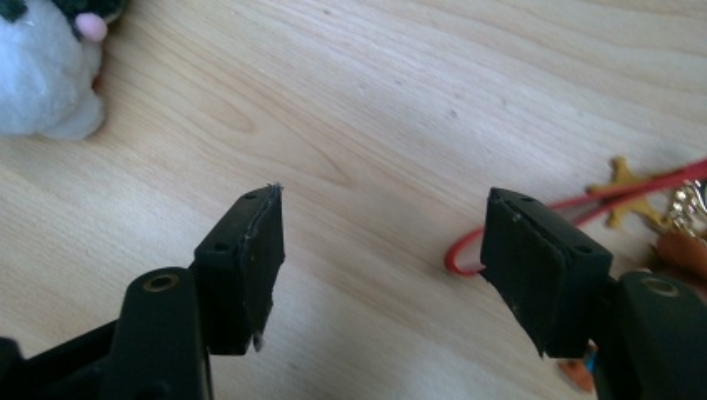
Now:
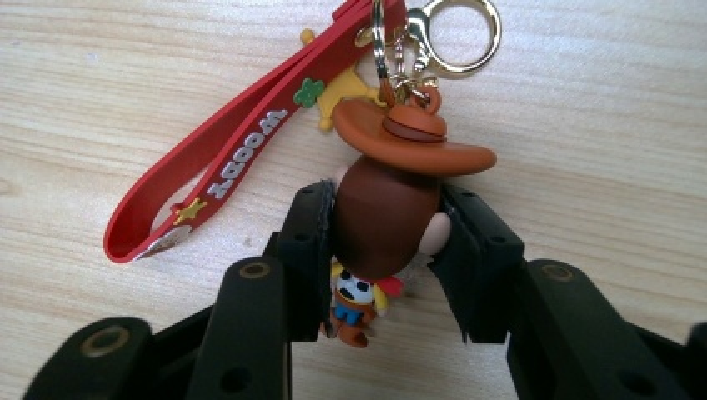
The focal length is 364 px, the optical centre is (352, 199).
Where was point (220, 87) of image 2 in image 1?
[541, 169]
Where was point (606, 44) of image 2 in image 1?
out of view
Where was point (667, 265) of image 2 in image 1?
out of view
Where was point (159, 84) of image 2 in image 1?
[497, 150]
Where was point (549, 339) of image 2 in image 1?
on the gripper
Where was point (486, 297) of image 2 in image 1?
on the gripper
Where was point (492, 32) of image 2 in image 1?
out of view
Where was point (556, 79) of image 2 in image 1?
out of view
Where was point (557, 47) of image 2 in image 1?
out of view
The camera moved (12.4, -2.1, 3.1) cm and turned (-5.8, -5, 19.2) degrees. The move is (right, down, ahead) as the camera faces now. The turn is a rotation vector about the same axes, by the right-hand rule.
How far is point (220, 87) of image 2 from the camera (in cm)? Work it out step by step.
Match in image 1: (541, 169)
Lens distortion: small
Without the rotation = (541, 169) rotated by (5.8, 5, -19.2) degrees = (559, 59)
Parallax in x = 559 - 220 = 339 px
Pixels from centre = 559 - 352 = 207 px
Depth = (focal length * move right - pixels from centre * move ahead) / parallax = (364 * 12.4 - 207 * 3.1) / 339 = (4513.6 - 641.7) / 339 = 3871.9 / 339 = 11.4 cm
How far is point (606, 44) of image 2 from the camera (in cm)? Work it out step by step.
Match in image 1: out of view, so can't triangulate
Depth ≈ 10.1 cm
